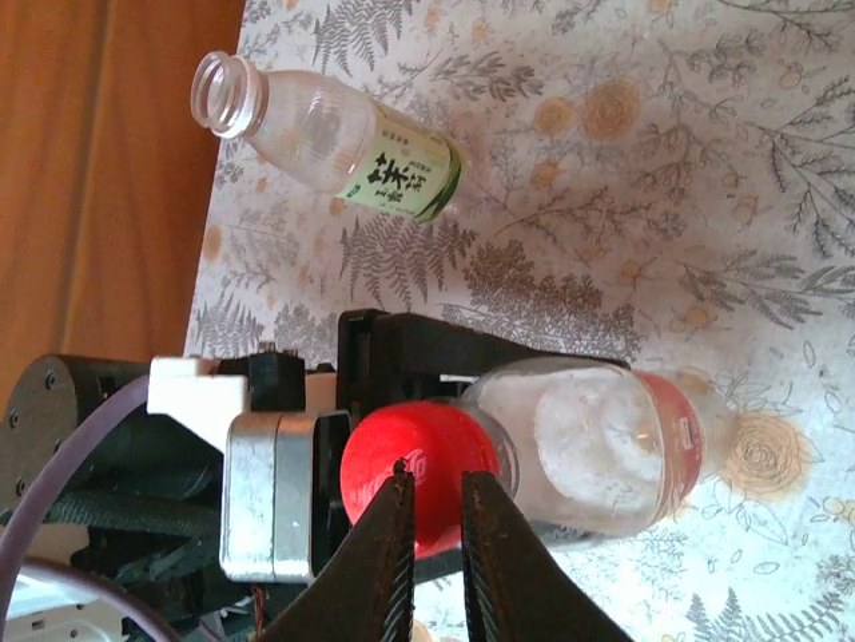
1. Assuming identical actual sizes, which would cover fewer pixels: the pinkish-red label located at (677, 420) or the bottle located at (342, 143)?
Options: the pinkish-red label | the bottle
the bottle
2. Would an on-camera flash light the bottle located at (342, 143) less strongly than the red cap located at (441, 442)?
Options: no | yes
yes
3. Assuming identical actual sizes, which would cover more pixels: the red cap located at (441, 442) or the pinkish-red label located at (677, 420)?
Options: the red cap | the pinkish-red label
the red cap
4. Which direction should the bottle located at (342, 143) be nudged, left or right, to bring it sideways toward the pinkish-red label located at (677, 420) in the picture?
Options: left | right
right
5. From the wrist camera's view, on which side of the gripper, right or left, could another object sit while sharing the bottle located at (342, 143)'s side?
Options: right | left
left
6. If a laser pointer held at the pinkish-red label located at (677, 420) put its dot on the red cap located at (441, 442), in which direction across the image was it shining, right or left?
Options: right | left
left
